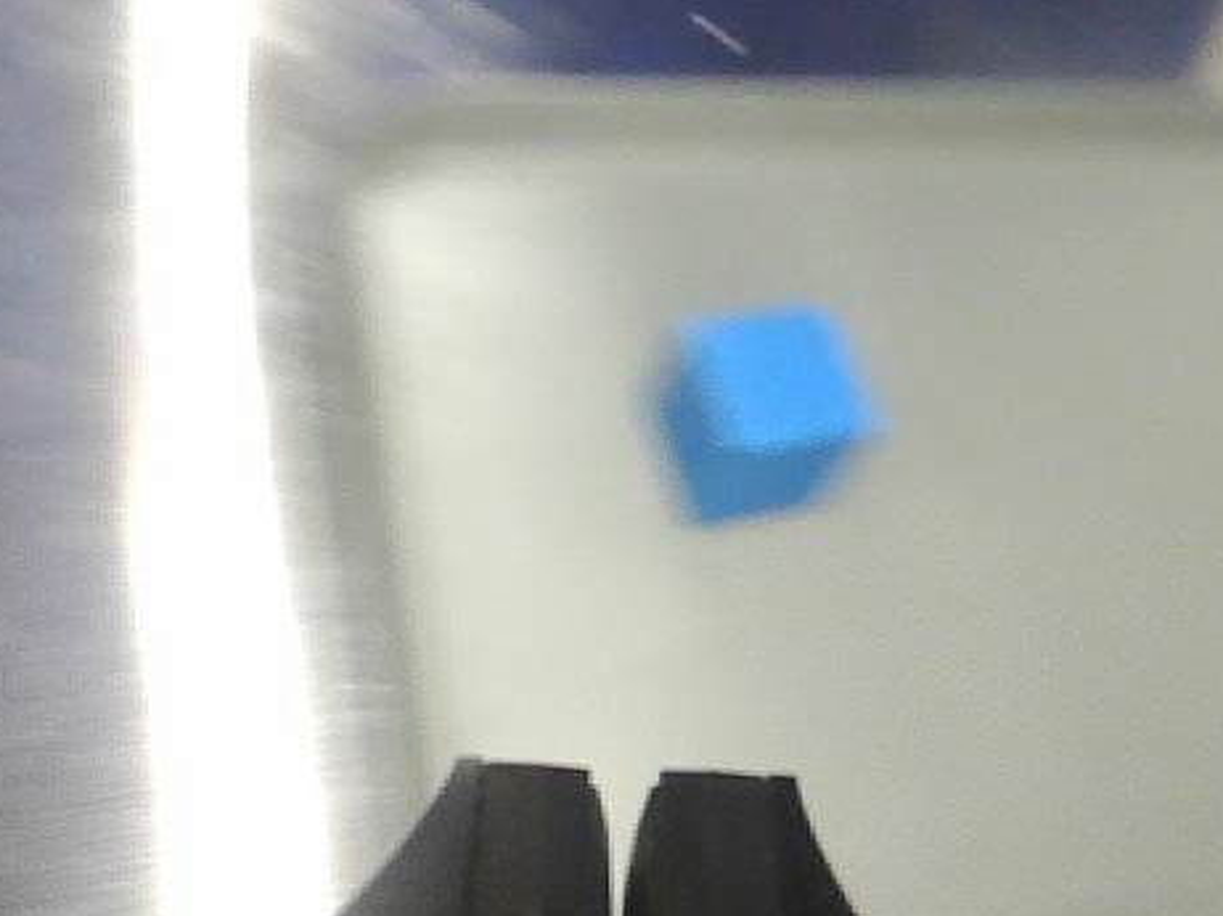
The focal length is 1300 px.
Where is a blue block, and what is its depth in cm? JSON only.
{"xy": [766, 406], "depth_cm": 27.6}
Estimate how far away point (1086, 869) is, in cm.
28.0
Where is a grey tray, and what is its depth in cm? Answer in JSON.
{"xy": [1102, 668], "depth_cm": 30.9}
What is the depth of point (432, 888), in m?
0.095
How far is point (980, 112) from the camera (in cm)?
38.8
